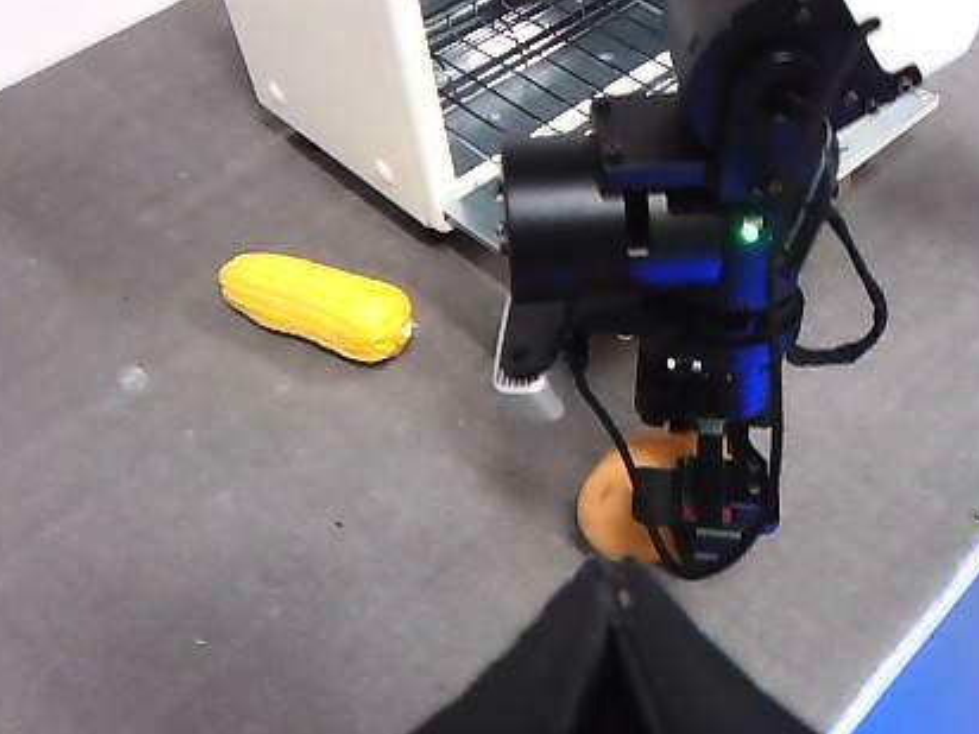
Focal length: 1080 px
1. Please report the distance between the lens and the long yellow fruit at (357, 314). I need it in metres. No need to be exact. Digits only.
0.60
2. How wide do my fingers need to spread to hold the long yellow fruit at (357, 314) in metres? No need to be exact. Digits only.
0.04
